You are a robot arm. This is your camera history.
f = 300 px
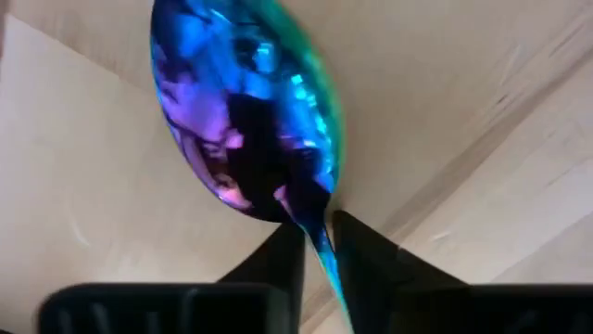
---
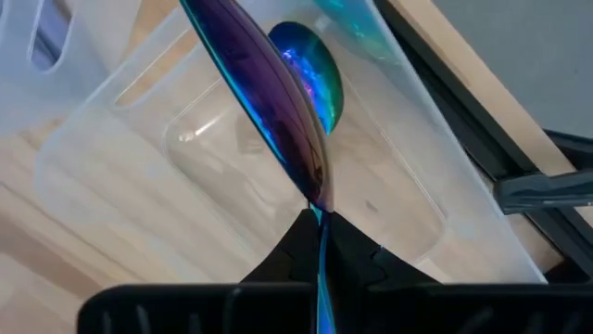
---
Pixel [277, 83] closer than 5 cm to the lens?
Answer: No
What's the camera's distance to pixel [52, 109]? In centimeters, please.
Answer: About 19.0 cm
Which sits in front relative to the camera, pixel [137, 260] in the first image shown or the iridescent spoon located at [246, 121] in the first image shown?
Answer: The iridescent spoon located at [246, 121] in the first image shown
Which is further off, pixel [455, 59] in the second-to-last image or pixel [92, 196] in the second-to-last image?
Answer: Pixel [92, 196] in the second-to-last image
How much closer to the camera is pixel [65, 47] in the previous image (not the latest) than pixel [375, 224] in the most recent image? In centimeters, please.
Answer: 12.5 cm
